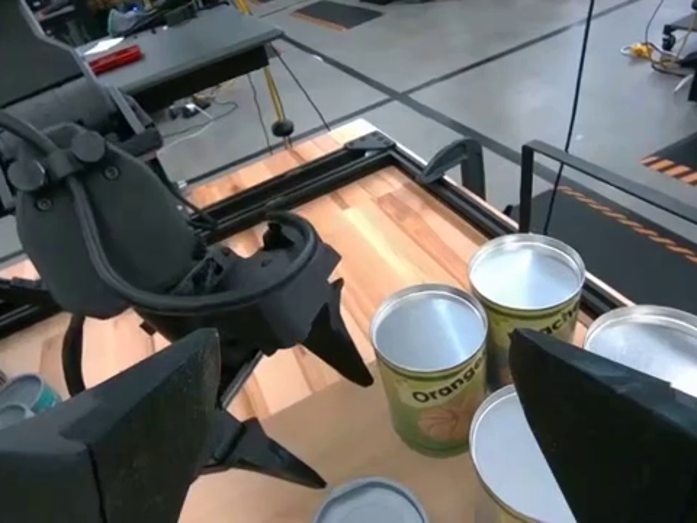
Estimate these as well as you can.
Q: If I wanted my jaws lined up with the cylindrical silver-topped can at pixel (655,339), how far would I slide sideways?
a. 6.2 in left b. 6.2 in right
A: b. 6.2 in right
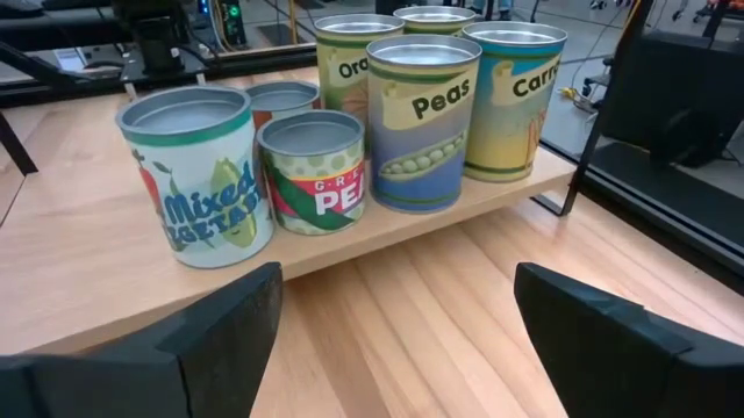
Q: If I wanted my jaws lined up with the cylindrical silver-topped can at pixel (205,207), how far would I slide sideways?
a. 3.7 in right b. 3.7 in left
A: b. 3.7 in left
